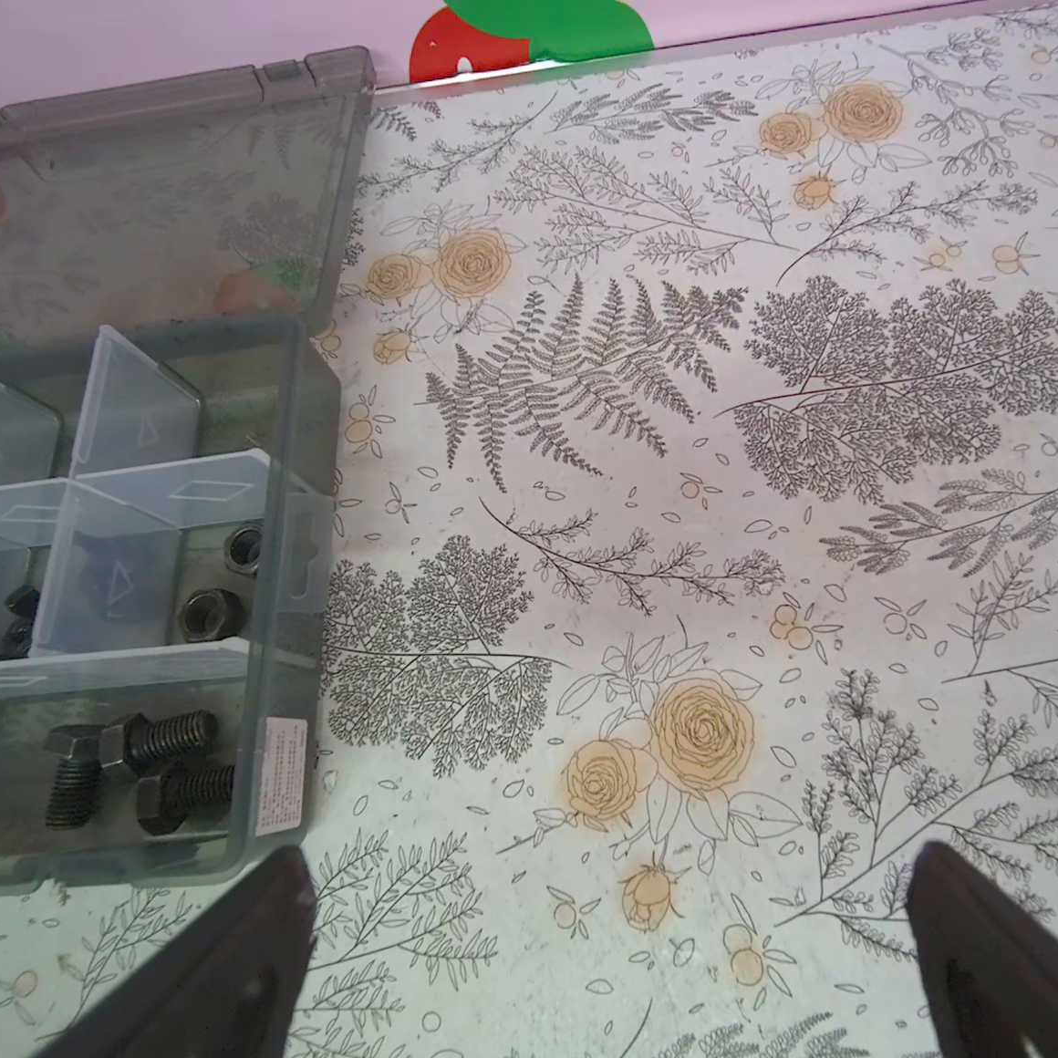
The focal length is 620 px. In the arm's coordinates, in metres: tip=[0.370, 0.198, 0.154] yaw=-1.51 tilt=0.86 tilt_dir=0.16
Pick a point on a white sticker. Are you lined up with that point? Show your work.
White sticker: at (285, 731)
Going straight down, the gripper lands at: (649, 832)
Error right in the picture ≈ -0.127 m
Error up in the picture ≈ 0.033 m
Picture right, in the arm's axes = (cos(yaw), sin(yaw)) = (cos(-1.51), sin(-1.51)) = (0.061, -0.998)
Picture up, in the arm's axes = (-sin(yaw), cos(yaw)) = (0.998, 0.061)
Move = error right × picture right + error up × picture up = -0.127 × (0.061, -0.998) + 0.033 × (0.998, 0.061) = (0.025, 0.129) m
Target = tip + move = (0.370, 0.198) + (0.025, 0.129) = (0.395, 0.327) m
Distance to move = √(0.025² + 0.129²) = 0.131 m
Lined up (within 0.02 m)? 0.131 ≥ 0.02, so no
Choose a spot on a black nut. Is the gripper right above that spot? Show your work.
Black nut: at (212, 613)
Going straight down, the gripper lands at: (649, 832)
Error right in the picture ≈ -0.181 m
Error up in the picture ≈ 0.080 m
Picture right, in the arm's axes = (cos(yaw), sin(yaw)) = (cos(-1.51), sin(-1.51)) = (0.061, -0.998)
Picture up, in the arm's axes = (-sin(yaw), cos(yaw)) = (0.998, 0.061)
Move = error right × picture right + error up × picture up = -0.181 × (0.061, -0.998) + 0.080 × (0.998, 0.061) = (0.069, 0.186) m
Target = tip + move = (0.370, 0.198) + (0.069, 0.186) = (0.439, 0.384) m
Distance to move = √(0.069² + 0.186²) = 0.198 m
Lined up (within 0.02 m)? 0.198 ≥ 0.02, so no
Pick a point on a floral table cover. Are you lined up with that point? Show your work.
Floral table cover: at (923, 416)
Going straight down, the gripper lands at: (649, 832)
Error right in the picture ≈ 0.121 m
Error up in the picture ≈ 0.152 m
Picture right, in the arm's axes = (cos(yaw), sin(yaw)) = (cos(-1.51), sin(-1.51)) = (0.061, -0.998)
Picture up, in the arm's axes = (-sin(yaw), cos(yaw)) = (0.998, 0.061)
Move = error right × picture right + error up × picture up = 0.121 × (0.061, -0.998) + 0.152 × (0.998, 0.061) = (0.159, -0.111) m
Target = tip + move = (0.370, 0.198) + (0.159, -0.111) = (0.529, 0.087) m
Distance to move = √(0.159² + (-0.111)²) = 0.194 m
Lined up (within 0.02 m)? 0.194 ≥ 0.02, so no
